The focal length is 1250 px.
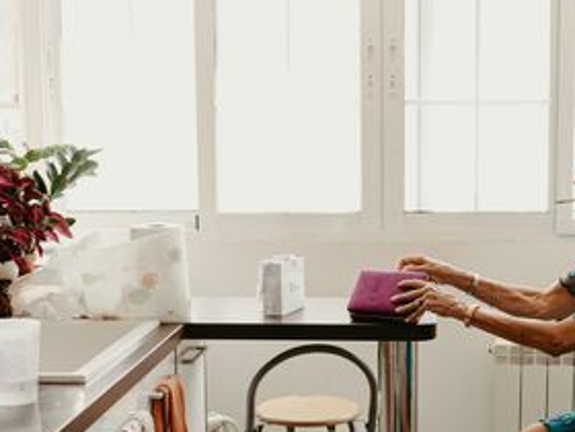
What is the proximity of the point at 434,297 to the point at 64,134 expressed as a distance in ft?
5.51

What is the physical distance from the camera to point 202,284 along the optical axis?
4096mm

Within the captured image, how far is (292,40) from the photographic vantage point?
13.4 ft

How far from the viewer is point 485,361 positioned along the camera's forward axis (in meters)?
4.03

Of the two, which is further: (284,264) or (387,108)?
(387,108)

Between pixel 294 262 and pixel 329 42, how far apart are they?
1069mm

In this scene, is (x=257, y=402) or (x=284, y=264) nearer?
(x=284, y=264)

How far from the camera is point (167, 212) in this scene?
4.18m

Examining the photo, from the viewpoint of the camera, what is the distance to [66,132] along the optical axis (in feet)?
13.8

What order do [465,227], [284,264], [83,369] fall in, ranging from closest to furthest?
1. [83,369]
2. [284,264]
3. [465,227]

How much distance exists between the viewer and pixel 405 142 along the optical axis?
13.3ft

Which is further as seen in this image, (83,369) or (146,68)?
(146,68)

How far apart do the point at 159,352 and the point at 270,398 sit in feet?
4.50

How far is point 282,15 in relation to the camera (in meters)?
4.08

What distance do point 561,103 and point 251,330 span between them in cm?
146

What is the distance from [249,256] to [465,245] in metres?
0.70

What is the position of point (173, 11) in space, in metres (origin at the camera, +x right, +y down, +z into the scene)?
(-0.37, -0.66, 4.15)

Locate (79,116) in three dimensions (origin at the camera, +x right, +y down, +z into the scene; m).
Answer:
(-0.68, -0.33, 4.20)

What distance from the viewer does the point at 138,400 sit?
2680 millimetres

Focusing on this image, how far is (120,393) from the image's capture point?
2455 mm

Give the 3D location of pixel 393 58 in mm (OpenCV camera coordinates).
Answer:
(338, -500, 4009)

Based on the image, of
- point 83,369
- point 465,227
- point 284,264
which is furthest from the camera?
point 465,227

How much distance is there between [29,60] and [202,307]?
1.23 metres
